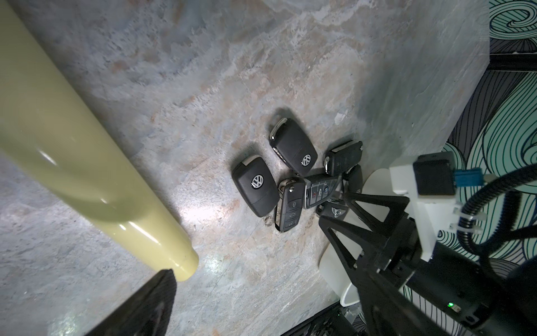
Query: lateral offset of the car key near (291, 145) from the end effector's fingertips.
(a) left by 2.6 cm
(b) right by 2.6 cm
Result: b
Query: How much should the claw move across and up or down to aim at the pale yellow tapered rod?
(a) right by 8.8 cm, down by 6.4 cm
(b) right by 8.8 cm, up by 6.4 cm
(c) left by 8.8 cm, down by 6.4 cm
(d) left by 8.8 cm, up by 6.4 cm
Result: d
Query: fingertips to the car key near (291, 145), forward component along the approach axis only?
(a) 4.2 cm
(b) 11.0 cm
(c) 6.8 cm
(d) 2.6 cm
Result: b
Query: By how much should the gripper move forward to bring its tips level with the pale yellow tapered rod, in centimetres?
Result: 1.3 cm
